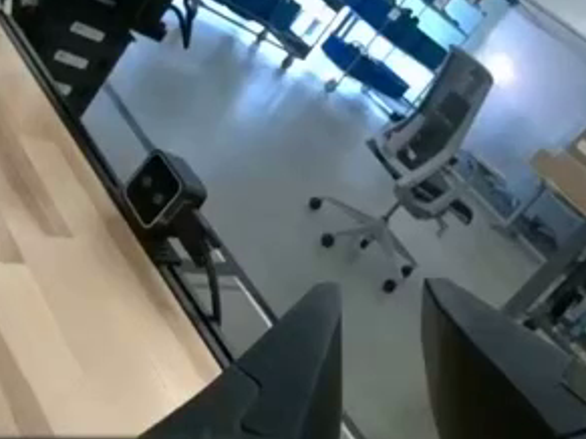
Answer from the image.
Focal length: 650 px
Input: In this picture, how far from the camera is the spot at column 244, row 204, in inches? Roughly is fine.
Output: 105 in
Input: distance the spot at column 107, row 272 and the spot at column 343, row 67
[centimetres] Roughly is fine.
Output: 430 cm
